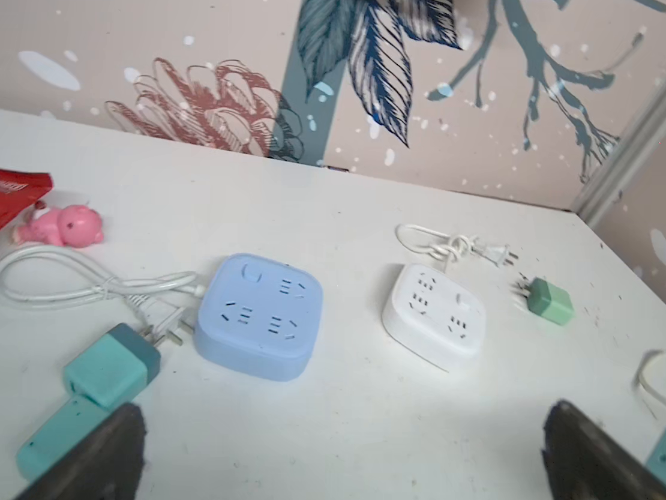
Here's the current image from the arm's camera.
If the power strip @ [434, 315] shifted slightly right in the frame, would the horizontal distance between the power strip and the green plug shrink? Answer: yes
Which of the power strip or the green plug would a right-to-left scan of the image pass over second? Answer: the power strip
